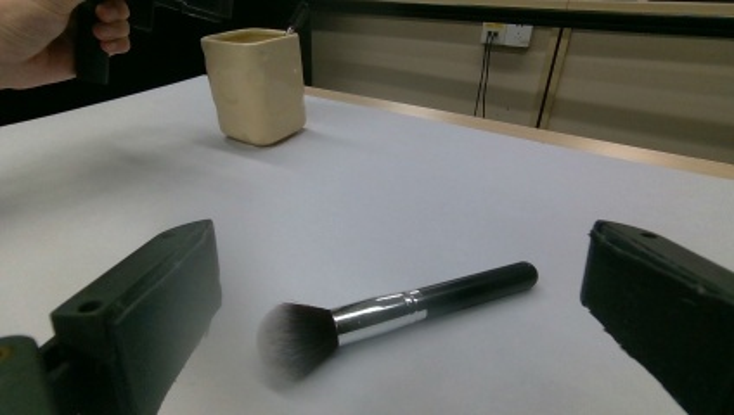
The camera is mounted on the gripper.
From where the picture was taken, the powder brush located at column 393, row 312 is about 19.9 centimetres away.
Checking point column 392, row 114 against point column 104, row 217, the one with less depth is point column 104, row 217.
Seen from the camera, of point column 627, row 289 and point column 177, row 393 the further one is point column 177, row 393.
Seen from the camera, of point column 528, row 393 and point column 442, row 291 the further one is point column 442, row 291.
